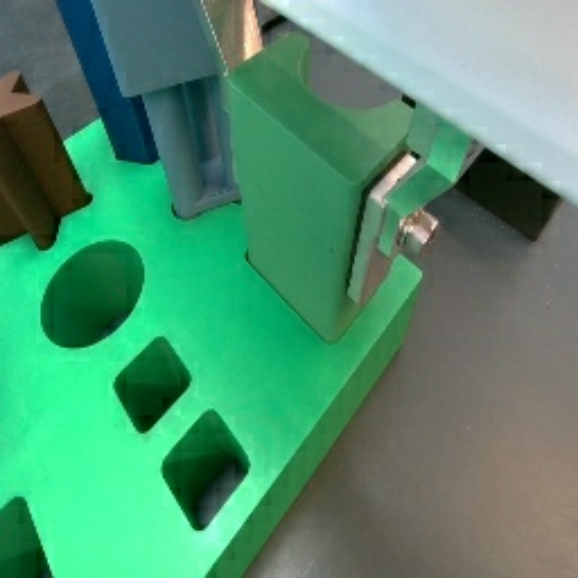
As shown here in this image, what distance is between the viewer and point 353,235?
11.8 centimetres

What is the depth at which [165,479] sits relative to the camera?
5.60 inches

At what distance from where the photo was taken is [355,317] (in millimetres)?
162

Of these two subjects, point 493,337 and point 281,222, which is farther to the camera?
point 493,337

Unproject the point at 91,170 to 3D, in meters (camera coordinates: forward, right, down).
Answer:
(0.228, -0.124, -0.059)

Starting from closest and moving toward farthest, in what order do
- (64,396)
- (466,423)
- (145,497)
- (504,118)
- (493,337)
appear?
(504,118) < (145,497) < (64,396) < (466,423) < (493,337)

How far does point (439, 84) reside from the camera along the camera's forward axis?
0.065m

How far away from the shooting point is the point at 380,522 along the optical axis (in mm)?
169

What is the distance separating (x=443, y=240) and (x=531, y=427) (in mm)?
105

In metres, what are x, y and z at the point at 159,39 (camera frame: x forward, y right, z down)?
(0.137, -0.048, -0.074)

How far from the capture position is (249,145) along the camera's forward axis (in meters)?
0.134

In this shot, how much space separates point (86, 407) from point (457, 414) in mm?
184

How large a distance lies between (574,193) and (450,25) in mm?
30

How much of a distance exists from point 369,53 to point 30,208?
0.613 ft

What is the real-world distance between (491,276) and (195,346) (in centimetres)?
19.3

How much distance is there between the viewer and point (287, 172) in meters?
0.125

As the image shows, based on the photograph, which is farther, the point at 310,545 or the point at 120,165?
the point at 120,165

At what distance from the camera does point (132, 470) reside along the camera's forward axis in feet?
0.451

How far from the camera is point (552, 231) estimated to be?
0.810ft

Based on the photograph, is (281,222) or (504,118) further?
(281,222)

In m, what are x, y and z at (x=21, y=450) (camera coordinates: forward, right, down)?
(0.143, -0.107, 0.049)

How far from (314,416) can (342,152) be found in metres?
0.079

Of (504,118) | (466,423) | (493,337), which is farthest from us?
(493,337)
